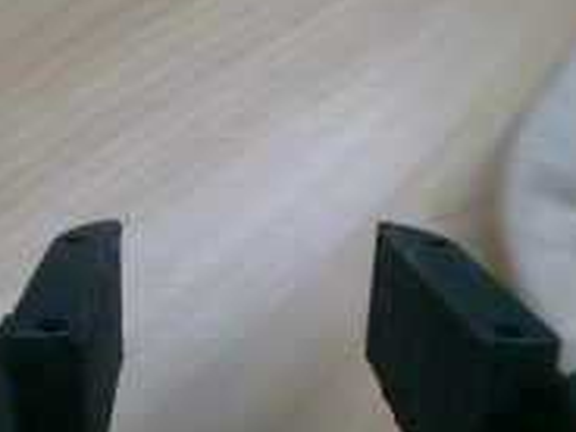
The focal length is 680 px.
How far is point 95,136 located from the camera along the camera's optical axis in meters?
0.18

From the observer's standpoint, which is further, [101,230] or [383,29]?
[383,29]

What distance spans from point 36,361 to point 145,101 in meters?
0.12

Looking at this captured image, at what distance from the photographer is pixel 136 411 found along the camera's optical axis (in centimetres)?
13.8

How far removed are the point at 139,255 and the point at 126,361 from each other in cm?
2.7

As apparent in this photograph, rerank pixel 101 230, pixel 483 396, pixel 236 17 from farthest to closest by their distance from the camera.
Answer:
pixel 236 17
pixel 101 230
pixel 483 396

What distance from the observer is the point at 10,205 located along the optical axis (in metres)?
0.16

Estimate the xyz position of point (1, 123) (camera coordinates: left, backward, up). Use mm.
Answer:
(78, -176, 25)

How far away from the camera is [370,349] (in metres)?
0.11

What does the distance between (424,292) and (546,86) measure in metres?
0.13

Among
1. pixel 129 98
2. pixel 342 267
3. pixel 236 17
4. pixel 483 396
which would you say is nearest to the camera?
pixel 483 396

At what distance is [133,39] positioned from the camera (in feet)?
0.65

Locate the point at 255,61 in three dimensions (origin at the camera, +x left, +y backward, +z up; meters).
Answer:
(0.010, -0.196, 0.044)

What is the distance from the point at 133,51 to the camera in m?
0.20

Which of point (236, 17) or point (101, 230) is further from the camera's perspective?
point (236, 17)

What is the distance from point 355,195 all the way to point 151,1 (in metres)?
0.09

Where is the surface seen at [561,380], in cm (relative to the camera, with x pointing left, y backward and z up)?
(-2.8, -7.5, -1.7)

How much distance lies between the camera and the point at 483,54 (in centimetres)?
20.5

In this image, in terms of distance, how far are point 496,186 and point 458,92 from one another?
0.104 feet

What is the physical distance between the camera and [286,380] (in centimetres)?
14.6

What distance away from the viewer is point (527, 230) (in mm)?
159

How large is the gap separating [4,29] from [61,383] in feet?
0.52
